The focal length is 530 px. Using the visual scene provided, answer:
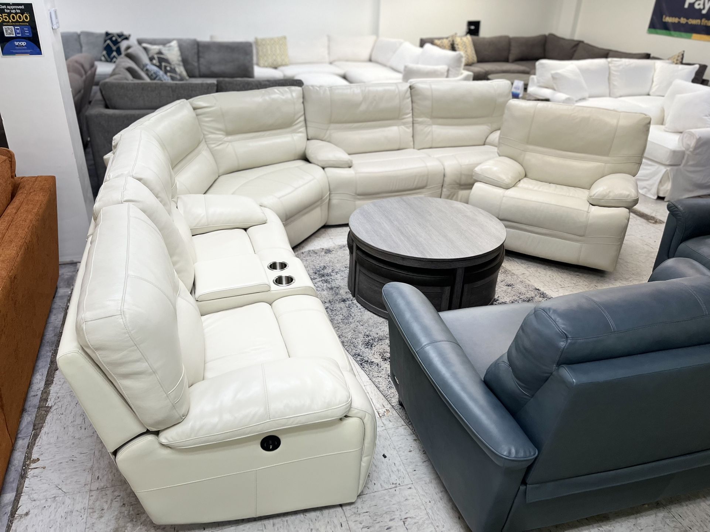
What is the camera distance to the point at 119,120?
3.74 meters

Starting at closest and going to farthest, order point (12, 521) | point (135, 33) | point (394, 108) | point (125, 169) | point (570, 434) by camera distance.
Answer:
point (570, 434)
point (12, 521)
point (125, 169)
point (394, 108)
point (135, 33)

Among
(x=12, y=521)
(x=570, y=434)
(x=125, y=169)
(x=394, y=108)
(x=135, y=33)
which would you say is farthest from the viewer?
(x=135, y=33)

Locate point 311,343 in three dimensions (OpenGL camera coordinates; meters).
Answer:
(-0.16, -0.29, -1.95)

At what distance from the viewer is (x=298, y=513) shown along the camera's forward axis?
1784 mm

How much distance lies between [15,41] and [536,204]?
311cm

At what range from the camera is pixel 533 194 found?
344 centimetres

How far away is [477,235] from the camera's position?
2811 millimetres

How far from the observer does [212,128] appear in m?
3.58

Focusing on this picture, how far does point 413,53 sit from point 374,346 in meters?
5.37

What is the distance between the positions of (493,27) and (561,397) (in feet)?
27.4

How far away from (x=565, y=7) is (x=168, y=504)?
29.8 ft

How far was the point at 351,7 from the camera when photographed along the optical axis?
309 inches

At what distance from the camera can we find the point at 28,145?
3041 mm

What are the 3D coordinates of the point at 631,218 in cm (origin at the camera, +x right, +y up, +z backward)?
(221, 38, -422)

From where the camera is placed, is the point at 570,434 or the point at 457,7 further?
the point at 457,7

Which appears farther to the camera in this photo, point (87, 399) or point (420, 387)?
point (420, 387)

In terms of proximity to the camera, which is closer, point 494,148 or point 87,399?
point 87,399

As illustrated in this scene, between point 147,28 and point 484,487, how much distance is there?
25.0ft

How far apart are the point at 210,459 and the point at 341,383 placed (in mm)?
439

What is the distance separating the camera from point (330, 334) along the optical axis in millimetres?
2039

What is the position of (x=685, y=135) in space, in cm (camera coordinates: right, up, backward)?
(275, 109, -439)

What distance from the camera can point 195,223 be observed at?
108 inches
